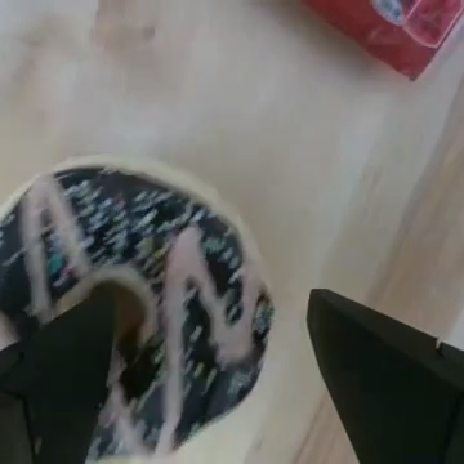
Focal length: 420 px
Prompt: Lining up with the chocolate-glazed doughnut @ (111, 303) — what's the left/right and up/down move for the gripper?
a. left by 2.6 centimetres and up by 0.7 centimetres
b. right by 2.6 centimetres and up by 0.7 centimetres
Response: a

